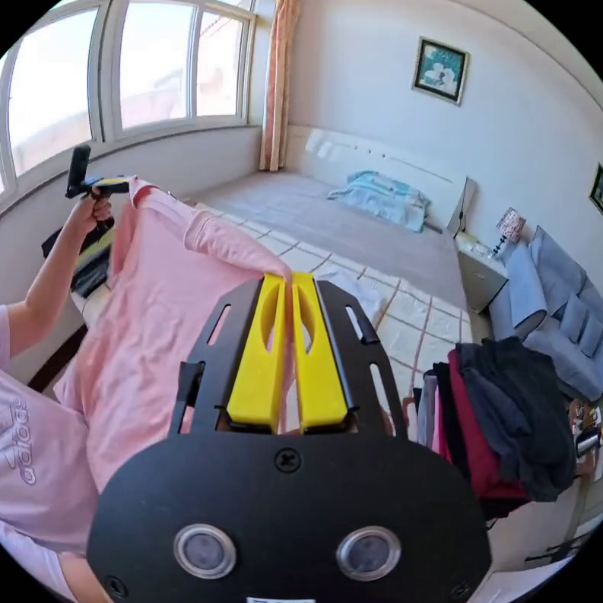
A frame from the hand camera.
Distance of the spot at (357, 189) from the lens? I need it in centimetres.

182.2 centimetres

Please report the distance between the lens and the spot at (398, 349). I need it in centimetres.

79.1 centimetres

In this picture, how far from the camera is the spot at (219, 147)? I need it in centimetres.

159.5 centimetres

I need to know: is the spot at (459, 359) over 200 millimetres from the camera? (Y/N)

Y

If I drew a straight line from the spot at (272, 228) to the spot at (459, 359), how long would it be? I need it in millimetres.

1227 millimetres

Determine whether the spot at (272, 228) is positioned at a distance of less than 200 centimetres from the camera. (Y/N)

Y

